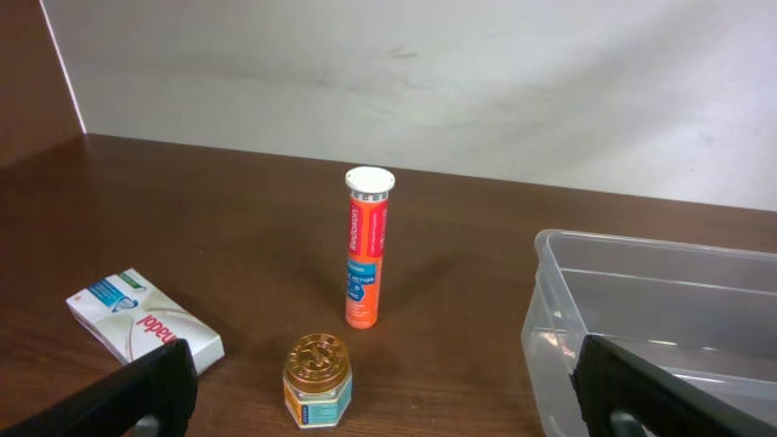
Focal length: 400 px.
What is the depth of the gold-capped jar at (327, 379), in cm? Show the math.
Real size ≈ 4.0 cm
Edges: (284, 382), (351, 378)
Size in pixels = √((351 - 284)² + (382 - 378)²) = 67 px
Distance = focal length · real size / size in pixels = 400 · 4.0 / 67 = 23.9 cm
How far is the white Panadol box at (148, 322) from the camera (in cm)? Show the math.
Real size ≈ 5.4 cm
Edges: (120, 359), (167, 298)
Size in pixels = √((167 - 120)² + (359 - 298)²) = 77 px
Distance = focal length · real size / size in pixels = 400 · 5.4 / 77 = 28.1 cm
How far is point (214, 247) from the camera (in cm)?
41.7
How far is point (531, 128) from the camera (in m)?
0.58
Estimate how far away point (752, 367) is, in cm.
33.0
